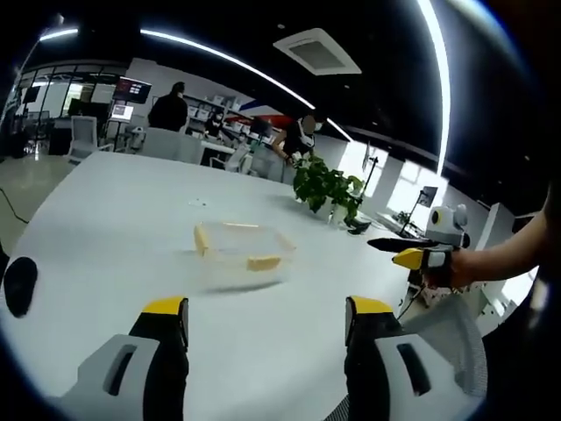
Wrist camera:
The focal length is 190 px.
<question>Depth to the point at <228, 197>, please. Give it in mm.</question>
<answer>696</answer>
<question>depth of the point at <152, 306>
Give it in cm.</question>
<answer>7.9</answer>
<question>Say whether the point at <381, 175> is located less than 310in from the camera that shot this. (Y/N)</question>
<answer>Y</answer>
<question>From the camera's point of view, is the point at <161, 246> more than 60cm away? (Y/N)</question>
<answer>N</answer>
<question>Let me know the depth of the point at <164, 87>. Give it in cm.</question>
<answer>352.4</answer>
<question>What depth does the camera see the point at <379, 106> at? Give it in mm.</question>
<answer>3119</answer>
